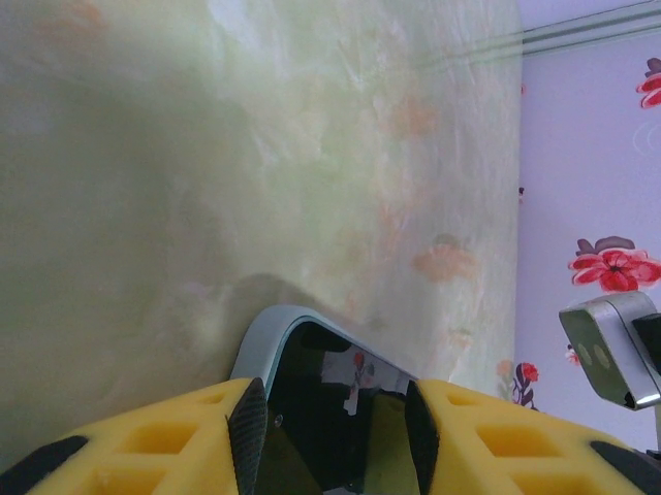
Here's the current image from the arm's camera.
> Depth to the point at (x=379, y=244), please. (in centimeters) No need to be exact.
That's 19 cm.
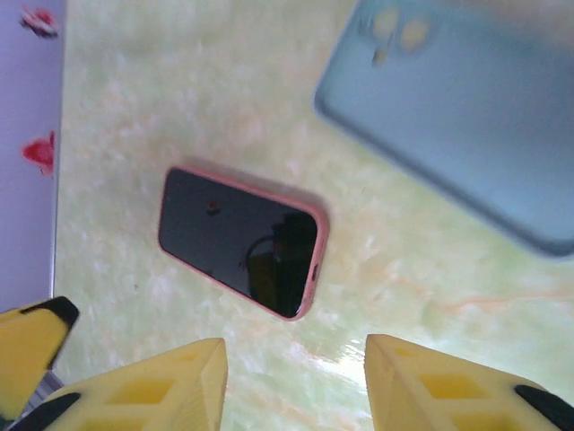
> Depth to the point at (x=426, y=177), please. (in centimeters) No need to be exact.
That's 17 cm.
